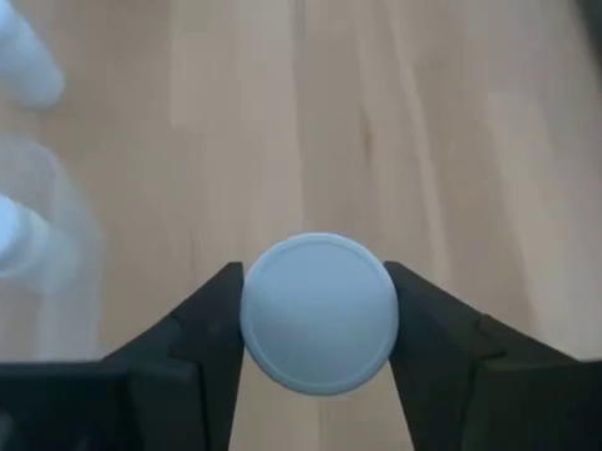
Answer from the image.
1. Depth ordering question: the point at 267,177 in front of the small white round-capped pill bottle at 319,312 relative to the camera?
no
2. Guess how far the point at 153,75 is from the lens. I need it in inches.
approximately 11.7 in
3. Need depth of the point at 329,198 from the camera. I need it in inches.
approximately 11.0 in
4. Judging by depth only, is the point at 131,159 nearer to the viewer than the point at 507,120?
yes
